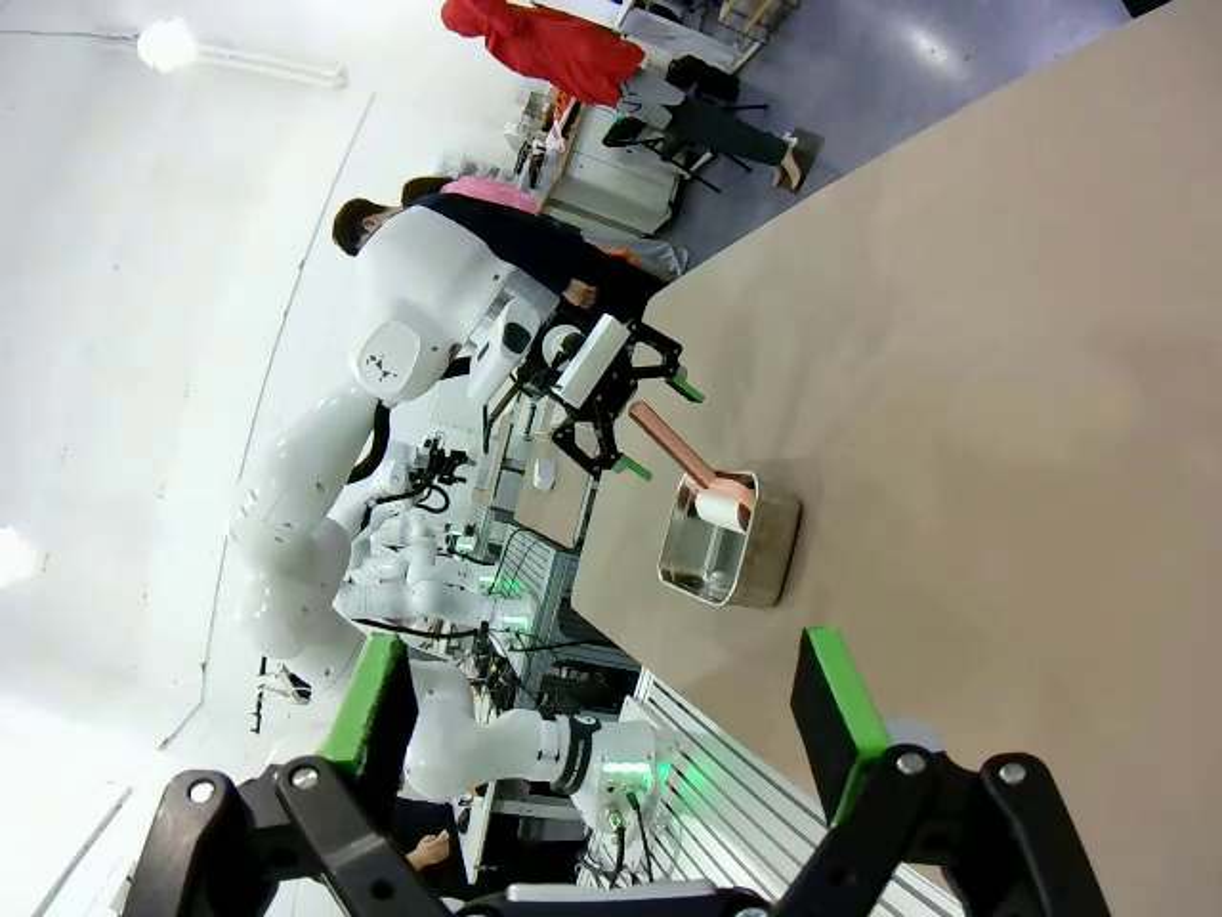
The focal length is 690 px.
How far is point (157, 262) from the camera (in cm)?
336.6
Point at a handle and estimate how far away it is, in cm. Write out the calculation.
Position in the image: (646, 419)
Edge pixels: (633, 405), (710, 482)
Span in the image = √((710 − 633)² + (482 − 405)²) = 109 px
Physical span ≈ 10.5 cm
Distance from the camera = focal length × physical span ÷ span in the image = 690 × 10.5 ÷ 109 = 66.5 cm
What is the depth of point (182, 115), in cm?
331.5
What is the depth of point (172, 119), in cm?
328.9
